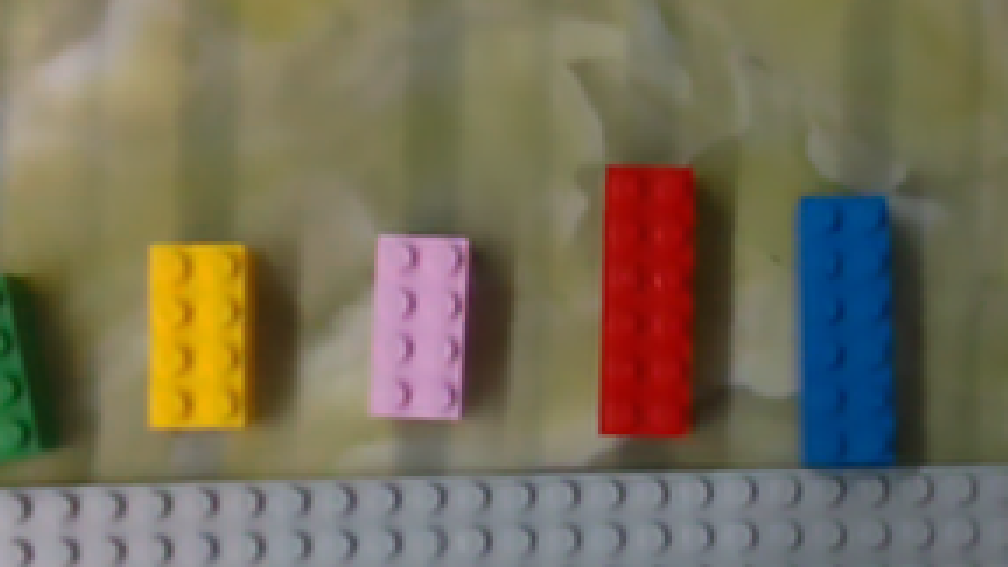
What does the red block at pixel 649,190 measure lengthwise? Round it. Answer in a sentence.
My estimate is 5 centimeters.
